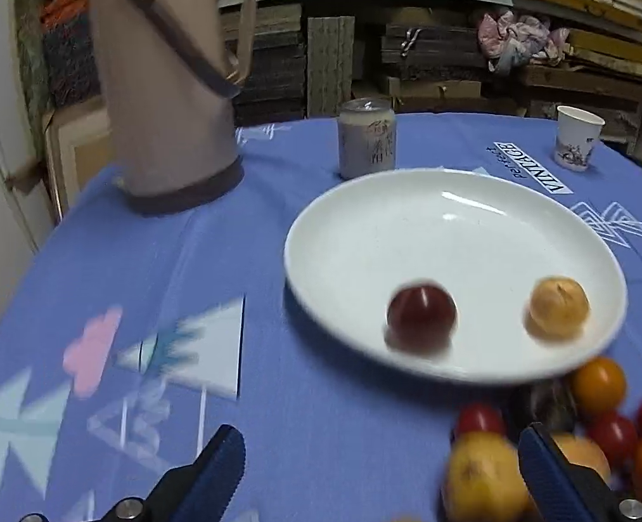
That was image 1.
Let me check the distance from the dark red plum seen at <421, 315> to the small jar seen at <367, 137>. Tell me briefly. approx 25.3 centimeters
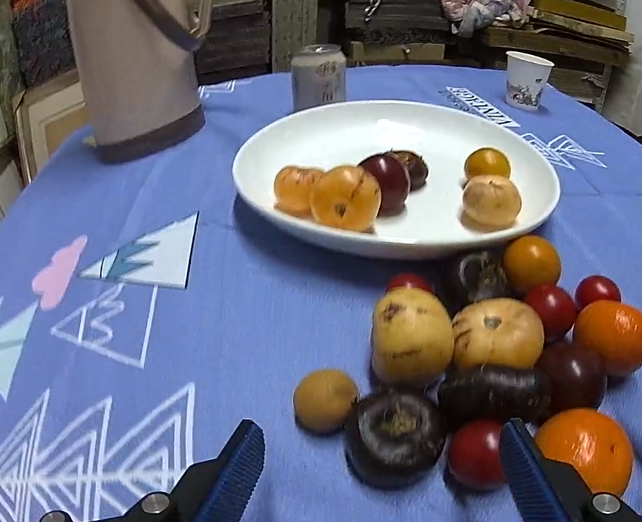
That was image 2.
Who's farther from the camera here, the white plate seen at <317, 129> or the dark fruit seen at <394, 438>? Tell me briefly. Looks like the white plate.
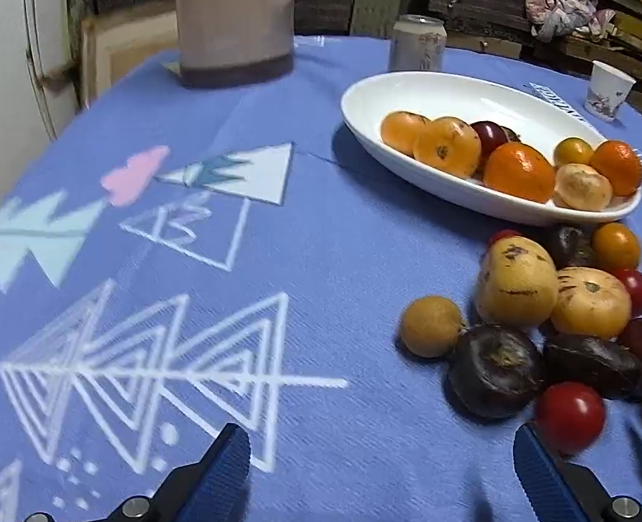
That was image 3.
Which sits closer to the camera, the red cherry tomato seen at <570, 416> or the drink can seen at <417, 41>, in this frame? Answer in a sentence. The red cherry tomato is closer to the camera.
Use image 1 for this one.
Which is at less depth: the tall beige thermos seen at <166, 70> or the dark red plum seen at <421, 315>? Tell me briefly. The dark red plum, I think.
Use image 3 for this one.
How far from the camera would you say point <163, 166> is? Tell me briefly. Somewhere near 29.9 centimeters.
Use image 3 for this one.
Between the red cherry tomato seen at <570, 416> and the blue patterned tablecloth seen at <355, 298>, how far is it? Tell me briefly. Around 11.4 centimeters.
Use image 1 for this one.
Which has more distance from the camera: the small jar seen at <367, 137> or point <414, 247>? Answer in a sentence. The small jar seen at <367, 137> sits farther back.
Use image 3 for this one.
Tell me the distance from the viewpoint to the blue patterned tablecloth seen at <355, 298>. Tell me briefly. Looks like 19.2 centimeters.
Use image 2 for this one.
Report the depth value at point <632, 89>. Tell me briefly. 122.8 centimeters, roughly.
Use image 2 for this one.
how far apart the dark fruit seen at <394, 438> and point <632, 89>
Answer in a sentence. My estimate is 194.2 centimeters.
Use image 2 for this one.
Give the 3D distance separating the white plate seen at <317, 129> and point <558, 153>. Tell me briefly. Around 27.3 centimeters, point to point.
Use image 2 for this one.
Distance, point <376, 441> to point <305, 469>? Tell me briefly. Approximately 3.7 centimeters.
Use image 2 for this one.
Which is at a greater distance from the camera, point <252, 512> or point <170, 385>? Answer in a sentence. Point <170, 385> is farther.
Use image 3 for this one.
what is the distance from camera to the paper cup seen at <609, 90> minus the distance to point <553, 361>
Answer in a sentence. The paper cup seen at <609, 90> sits 28.8 centimeters further back.
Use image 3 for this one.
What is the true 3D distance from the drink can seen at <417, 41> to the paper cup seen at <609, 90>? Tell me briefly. roughly 30.9 centimeters
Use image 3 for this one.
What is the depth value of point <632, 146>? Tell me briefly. 39.4 centimeters or so.
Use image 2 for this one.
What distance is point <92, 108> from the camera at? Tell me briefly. Maybe 40.7 centimeters.
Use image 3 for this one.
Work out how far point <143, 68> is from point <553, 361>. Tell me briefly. Looks like 66.8 centimeters.
